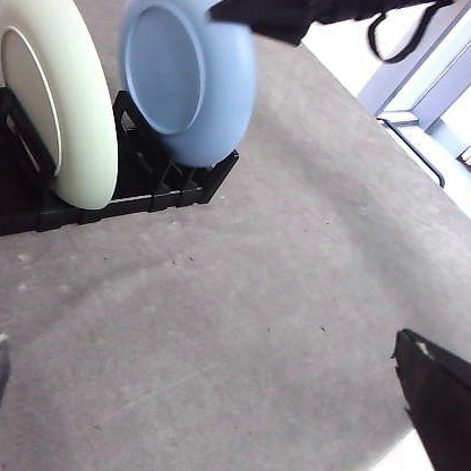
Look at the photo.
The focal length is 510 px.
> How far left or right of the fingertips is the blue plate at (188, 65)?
left 1.4 centimetres
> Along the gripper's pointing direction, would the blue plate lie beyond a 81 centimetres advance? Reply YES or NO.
NO
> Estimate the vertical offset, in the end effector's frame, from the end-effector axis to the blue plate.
up 4.5 centimetres
